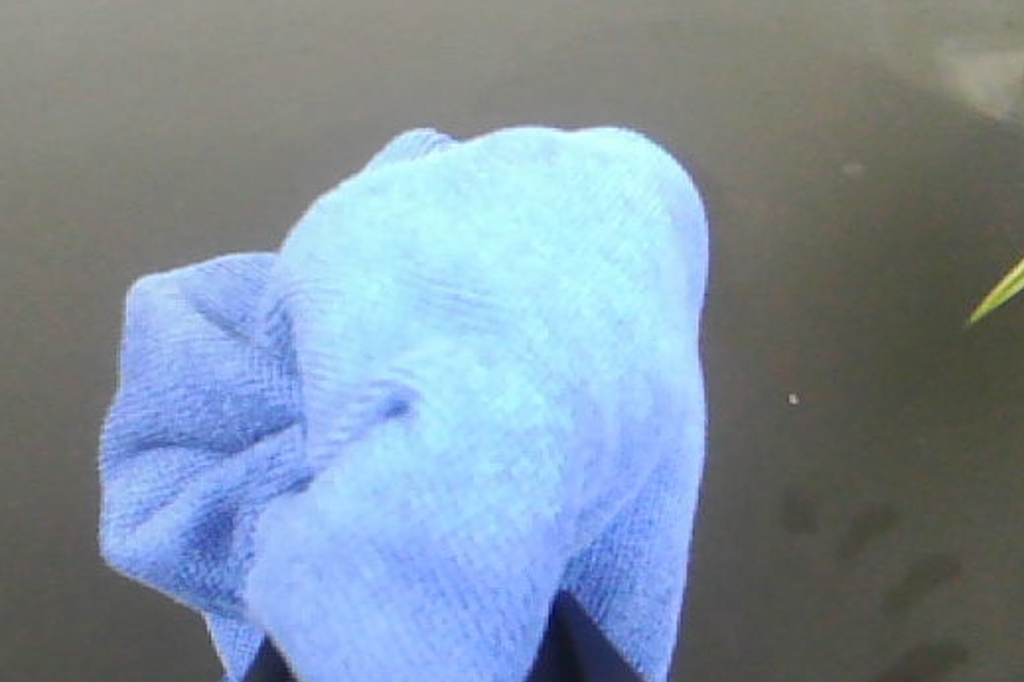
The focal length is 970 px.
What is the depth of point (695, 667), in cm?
36.5
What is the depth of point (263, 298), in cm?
11.9
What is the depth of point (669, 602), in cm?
13.0
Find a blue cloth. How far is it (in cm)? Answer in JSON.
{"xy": [401, 426], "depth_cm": 9.4}
